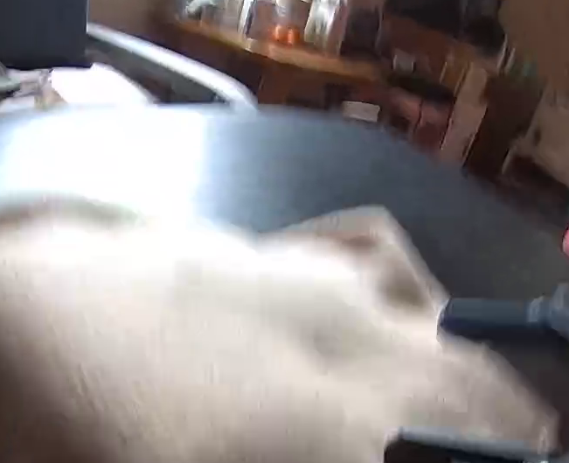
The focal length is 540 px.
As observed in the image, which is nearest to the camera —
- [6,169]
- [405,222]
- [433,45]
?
[6,169]

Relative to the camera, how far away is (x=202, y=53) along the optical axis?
145.7cm

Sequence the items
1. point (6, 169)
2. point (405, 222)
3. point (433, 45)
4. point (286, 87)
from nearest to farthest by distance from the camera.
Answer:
1. point (6, 169)
2. point (405, 222)
3. point (286, 87)
4. point (433, 45)

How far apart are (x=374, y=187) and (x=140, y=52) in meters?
0.600

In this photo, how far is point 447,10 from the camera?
2576 millimetres

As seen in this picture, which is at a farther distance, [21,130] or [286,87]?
[286,87]

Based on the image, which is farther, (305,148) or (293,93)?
(293,93)

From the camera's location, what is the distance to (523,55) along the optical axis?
9.275 ft

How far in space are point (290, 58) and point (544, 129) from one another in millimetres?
2083

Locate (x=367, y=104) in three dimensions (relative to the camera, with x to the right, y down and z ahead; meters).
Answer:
(0.267, -0.404, 1.660)

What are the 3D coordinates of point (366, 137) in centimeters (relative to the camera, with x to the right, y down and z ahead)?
(13.0, -14.9, 83.3)

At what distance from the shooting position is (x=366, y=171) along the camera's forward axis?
0.676 metres

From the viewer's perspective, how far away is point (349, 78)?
4.971 feet

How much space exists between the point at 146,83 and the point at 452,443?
95.1cm

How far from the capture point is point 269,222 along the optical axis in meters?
0.453

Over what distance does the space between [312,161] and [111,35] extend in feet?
2.254

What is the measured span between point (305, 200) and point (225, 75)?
1031mm

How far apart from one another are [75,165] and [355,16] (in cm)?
187.5

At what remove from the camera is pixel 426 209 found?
62.7 cm

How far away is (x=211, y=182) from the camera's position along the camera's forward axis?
19.29 inches

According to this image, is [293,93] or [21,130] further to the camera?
[293,93]

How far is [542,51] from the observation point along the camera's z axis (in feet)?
9.086

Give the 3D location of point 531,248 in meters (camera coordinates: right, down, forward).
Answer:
(0.333, 0.005, 0.672)
